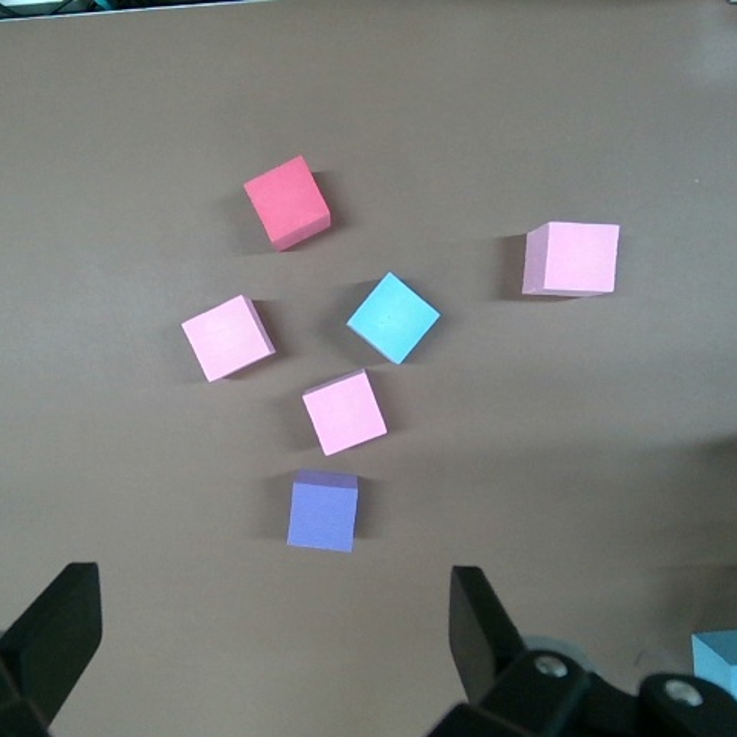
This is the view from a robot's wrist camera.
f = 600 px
Keeping the gripper still, would the blue block at (393, 315) need to go left to be in line with it? True or false?

True.

Should the robot shift its gripper right or left to close the space between the gripper and the pink cube at (343, 407)?

right

Should the gripper move down or up in the image to stay away from the pink block at (292, 208)?

down

